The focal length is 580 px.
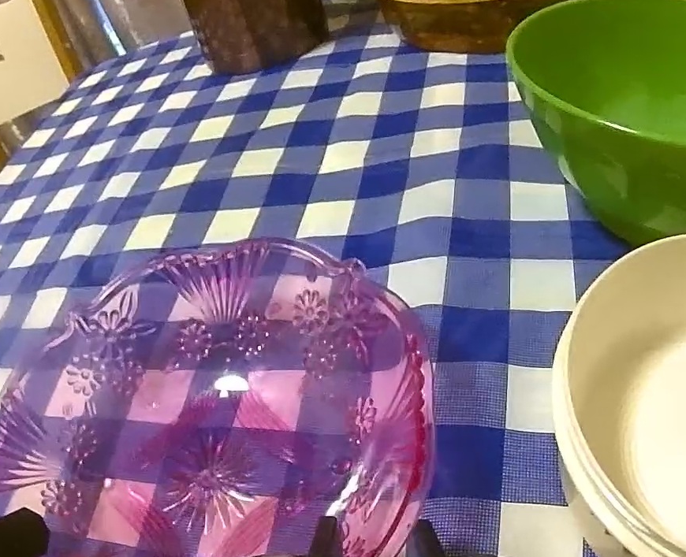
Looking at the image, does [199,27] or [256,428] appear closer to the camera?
[256,428]

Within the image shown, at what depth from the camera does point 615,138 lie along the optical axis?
0.590 ft

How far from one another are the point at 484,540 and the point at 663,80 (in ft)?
0.804

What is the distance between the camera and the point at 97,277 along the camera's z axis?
0.328 m

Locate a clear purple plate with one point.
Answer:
(217,398)

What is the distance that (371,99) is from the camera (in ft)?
1.259

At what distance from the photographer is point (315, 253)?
10.73 inches

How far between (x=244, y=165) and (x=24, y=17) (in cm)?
114.9

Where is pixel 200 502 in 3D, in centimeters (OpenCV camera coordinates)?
(-5.6, 8.4, 21.0)

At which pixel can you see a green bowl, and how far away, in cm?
(681, 107), 26.3 cm

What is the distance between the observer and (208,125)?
42.2cm

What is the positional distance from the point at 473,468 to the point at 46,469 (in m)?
0.182

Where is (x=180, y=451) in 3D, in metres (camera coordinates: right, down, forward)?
(-0.068, 0.069, 0.229)

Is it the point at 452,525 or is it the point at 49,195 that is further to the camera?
the point at 49,195

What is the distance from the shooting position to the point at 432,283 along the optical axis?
0.827 ft

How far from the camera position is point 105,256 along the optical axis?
341 mm

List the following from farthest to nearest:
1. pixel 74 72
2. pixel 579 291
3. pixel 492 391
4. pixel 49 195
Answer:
pixel 74 72 → pixel 49 195 → pixel 579 291 → pixel 492 391

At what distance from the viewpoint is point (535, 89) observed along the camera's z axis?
202mm

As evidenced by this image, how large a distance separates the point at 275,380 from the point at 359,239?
0.085 metres
